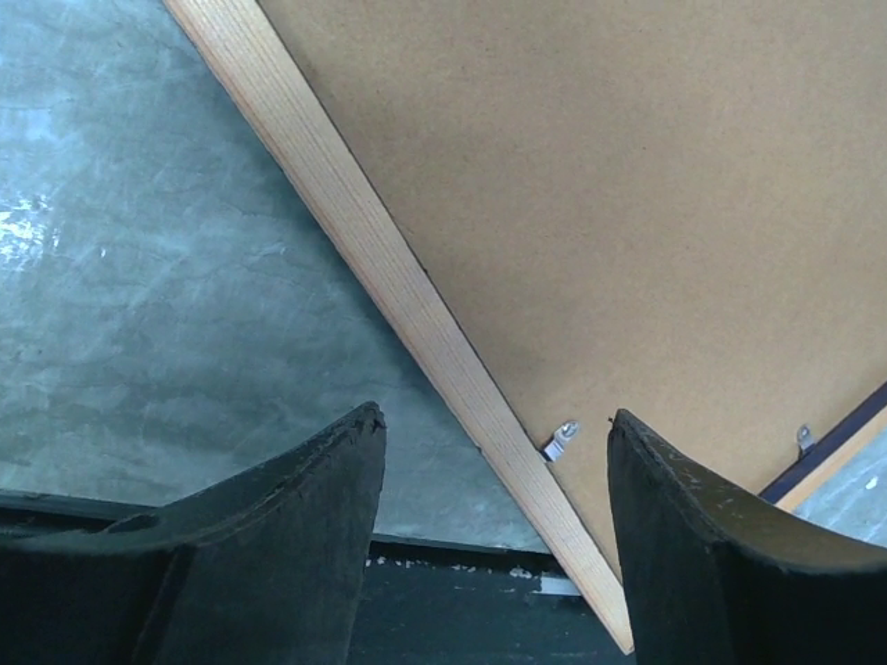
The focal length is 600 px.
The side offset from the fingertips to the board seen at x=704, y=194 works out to 2.7 in to the right.
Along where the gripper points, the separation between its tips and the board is 3.2 in.
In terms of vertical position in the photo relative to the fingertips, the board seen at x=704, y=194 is further up.
